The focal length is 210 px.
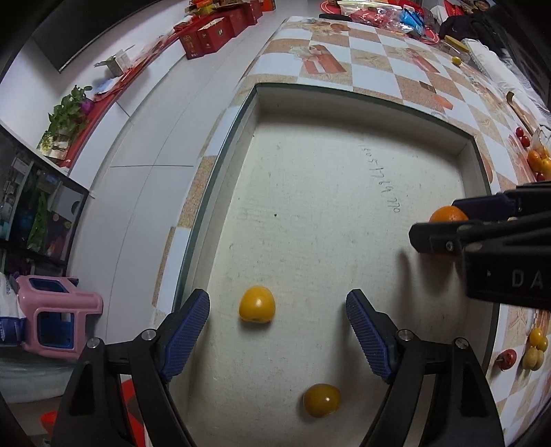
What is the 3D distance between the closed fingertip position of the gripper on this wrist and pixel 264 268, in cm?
1.6

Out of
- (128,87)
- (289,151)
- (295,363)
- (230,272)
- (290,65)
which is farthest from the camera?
(128,87)

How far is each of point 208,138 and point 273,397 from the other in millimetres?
219

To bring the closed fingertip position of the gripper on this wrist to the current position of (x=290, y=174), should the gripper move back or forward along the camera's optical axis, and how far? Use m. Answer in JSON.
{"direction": "forward", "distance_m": 0.023}

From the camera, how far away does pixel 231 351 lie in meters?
0.122

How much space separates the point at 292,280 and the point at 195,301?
6.1cm

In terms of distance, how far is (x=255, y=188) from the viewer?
153 millimetres

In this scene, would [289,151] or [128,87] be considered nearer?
[289,151]

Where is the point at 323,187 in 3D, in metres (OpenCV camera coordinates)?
(0.033, -0.034, 0.147)

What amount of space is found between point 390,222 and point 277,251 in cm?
8.2

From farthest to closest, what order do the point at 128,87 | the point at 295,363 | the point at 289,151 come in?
the point at 128,87
the point at 289,151
the point at 295,363

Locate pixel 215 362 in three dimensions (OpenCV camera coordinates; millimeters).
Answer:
(-42, 86, 120)

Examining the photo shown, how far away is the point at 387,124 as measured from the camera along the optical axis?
0.153m

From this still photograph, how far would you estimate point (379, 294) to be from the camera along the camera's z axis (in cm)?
12.3

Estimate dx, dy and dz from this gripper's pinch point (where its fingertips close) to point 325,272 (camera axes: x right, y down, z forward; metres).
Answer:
(0.030, -0.011, 0.000)

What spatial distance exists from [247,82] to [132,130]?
136.4 centimetres

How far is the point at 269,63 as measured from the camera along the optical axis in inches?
8.20

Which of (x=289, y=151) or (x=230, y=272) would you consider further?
(x=289, y=151)

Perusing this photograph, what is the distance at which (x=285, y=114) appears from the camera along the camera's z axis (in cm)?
17.2

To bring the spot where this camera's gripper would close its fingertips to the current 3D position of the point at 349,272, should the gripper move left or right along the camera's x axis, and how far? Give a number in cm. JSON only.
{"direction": "right", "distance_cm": 4.6}

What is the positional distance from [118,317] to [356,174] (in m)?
1.064

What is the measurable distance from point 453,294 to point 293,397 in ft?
0.451

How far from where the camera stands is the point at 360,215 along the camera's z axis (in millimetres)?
139

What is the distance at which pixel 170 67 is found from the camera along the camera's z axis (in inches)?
45.47

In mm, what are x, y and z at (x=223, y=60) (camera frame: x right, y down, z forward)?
(-416, -1347, 1191)

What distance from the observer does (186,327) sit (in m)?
0.083

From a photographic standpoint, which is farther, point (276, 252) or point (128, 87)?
point (128, 87)
